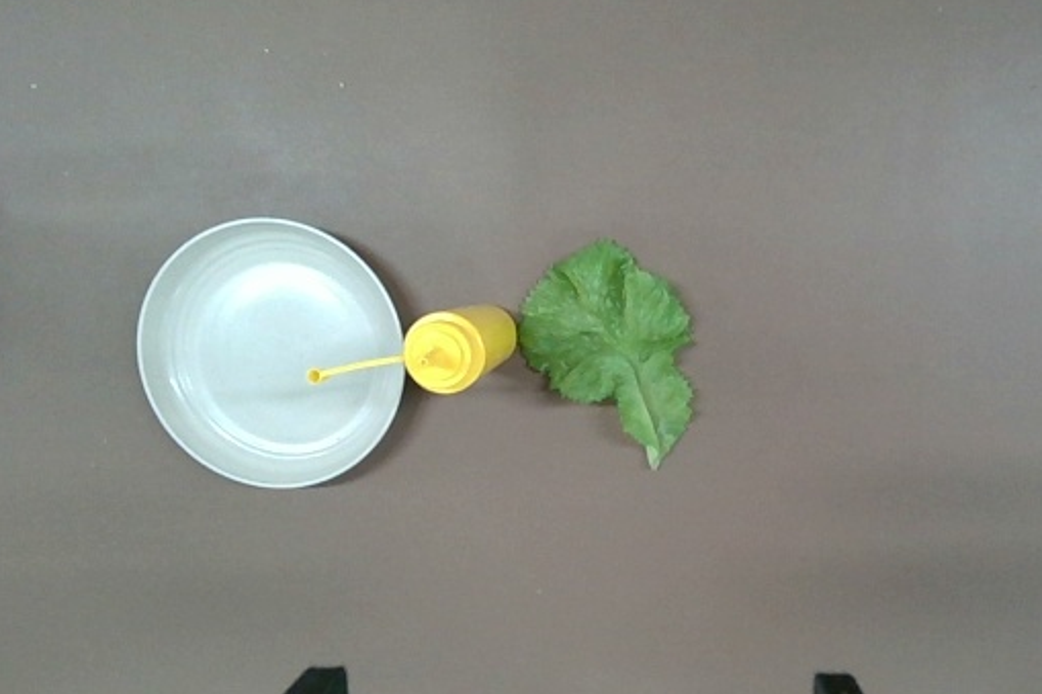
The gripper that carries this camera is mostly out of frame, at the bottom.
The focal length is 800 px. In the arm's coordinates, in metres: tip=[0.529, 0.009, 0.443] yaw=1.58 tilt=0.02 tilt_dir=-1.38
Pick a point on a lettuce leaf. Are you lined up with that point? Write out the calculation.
Lettuce leaf: pixel (604, 326)
Going straight down, the gripper lands at: (630, 414)
Gap right in the picture ≈ -0.017 m
Gap up in the picture ≈ 0.065 m
Picture right, in the arm's axes = (cos(yaw), sin(yaw)) = (cos(1.58), sin(1.58)) = (-0.009, 1.000)
Picture up, in the arm's axes = (-sin(yaw), cos(yaw)) = (-1.000, -0.009)
Move = gap right × picture right + gap up × picture up = -0.017 × (-0.009, 1.000) + 0.065 × (-1.000, -0.009) = (-0.065, -0.018) m
New position = tip + move = (0.529, 0.009) + (-0.065, -0.018) = (0.464, -0.009) m
Distance to move = √((-0.065)² + (-0.018)²) = 0.067 m
Lined up (within 0.02 m)? 0.067 ≥ 0.02, so no
